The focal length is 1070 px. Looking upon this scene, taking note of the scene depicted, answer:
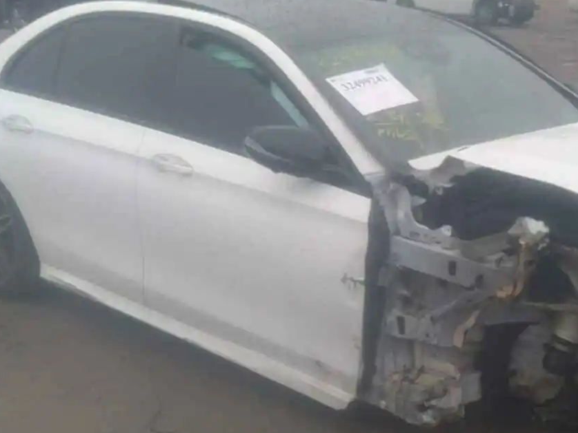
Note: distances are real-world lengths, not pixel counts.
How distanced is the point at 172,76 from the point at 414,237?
1.54 meters

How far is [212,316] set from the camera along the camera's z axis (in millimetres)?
4407

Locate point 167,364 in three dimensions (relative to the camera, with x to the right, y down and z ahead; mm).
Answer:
(-552, 683, 4959)

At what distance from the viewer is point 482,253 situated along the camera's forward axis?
3551mm

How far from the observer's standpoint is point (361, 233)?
3.80 m

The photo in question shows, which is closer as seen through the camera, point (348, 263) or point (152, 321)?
point (348, 263)

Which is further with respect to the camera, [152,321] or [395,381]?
[152,321]

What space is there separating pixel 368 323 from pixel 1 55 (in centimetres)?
277

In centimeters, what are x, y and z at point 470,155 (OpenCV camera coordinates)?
(67, -22, 392)

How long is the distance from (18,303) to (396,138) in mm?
2501

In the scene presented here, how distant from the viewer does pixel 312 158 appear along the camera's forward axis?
3.91m

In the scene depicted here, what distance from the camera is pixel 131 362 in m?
4.99

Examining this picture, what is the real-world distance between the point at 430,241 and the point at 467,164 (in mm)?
330

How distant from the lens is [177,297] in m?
4.54

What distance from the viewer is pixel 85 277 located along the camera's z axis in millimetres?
5065

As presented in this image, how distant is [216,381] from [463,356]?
1417 mm

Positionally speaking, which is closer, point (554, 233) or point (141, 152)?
point (554, 233)

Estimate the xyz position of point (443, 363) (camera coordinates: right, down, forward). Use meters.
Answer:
(0.55, 0.52, 3.74)

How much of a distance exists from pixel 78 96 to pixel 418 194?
1.99m

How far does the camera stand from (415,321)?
372 cm

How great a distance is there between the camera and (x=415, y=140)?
4.20 metres
